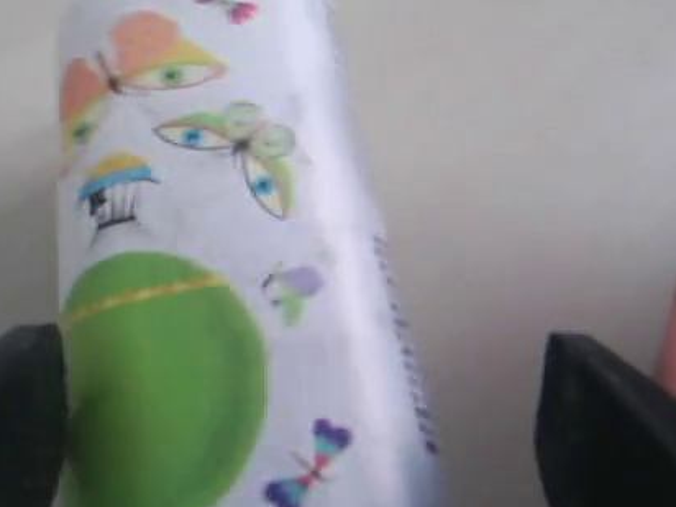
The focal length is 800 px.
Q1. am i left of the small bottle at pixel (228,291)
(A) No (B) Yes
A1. A

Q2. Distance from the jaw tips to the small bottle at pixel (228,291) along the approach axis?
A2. 1.1 centimetres

